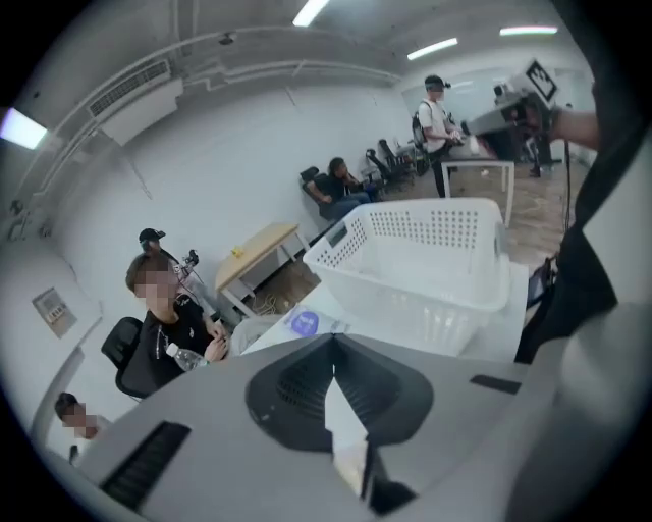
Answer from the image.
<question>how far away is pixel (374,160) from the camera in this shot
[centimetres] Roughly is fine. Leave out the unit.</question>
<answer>290</answer>
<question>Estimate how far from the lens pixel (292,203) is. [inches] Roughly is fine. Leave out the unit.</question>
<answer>94</answer>
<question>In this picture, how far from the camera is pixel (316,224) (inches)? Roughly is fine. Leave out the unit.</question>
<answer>107</answer>
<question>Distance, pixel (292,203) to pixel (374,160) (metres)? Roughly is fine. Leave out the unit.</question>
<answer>2.02</answer>
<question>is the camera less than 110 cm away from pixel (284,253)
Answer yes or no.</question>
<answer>No</answer>
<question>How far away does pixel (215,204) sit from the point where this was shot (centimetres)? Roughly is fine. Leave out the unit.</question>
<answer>174</answer>
